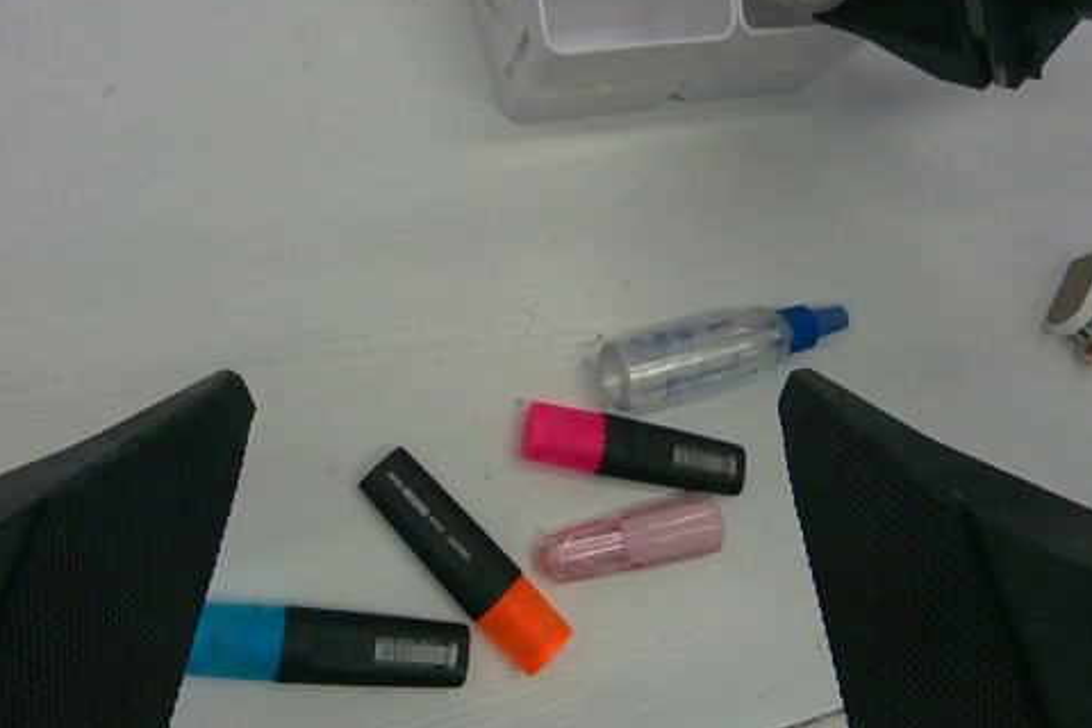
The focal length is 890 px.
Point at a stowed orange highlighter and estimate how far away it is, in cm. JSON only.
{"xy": [435, 528], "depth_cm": 35.7}
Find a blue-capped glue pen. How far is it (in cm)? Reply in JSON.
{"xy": [308, 644], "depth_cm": 32.9}
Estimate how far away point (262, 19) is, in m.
0.410
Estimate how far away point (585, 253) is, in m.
0.427
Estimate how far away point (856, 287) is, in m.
0.469
